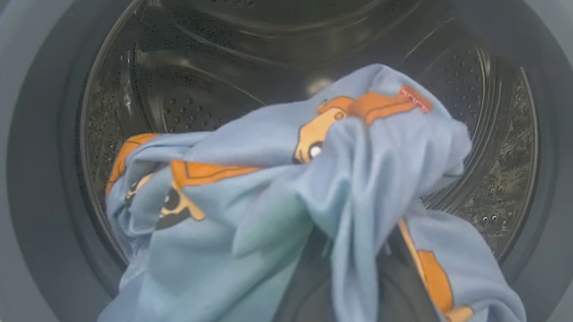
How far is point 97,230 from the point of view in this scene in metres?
0.273

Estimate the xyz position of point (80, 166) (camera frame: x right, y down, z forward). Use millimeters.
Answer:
(-122, 4, 256)

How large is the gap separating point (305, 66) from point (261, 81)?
2.44 inches

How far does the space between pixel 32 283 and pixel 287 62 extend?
36.5 cm

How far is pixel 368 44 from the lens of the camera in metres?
0.465

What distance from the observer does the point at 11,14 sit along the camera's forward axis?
0.155m

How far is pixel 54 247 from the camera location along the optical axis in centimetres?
22.4

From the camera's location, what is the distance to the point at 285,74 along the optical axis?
0.499 meters

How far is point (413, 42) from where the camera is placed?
45.2 cm

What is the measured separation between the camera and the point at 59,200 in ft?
0.764

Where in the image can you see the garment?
[305, 200]

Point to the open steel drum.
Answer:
(305, 0)

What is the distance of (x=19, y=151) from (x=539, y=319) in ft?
0.923

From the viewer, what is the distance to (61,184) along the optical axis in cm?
23.4

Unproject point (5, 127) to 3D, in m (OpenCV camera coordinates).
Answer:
(-0.110, -0.013, 0.171)
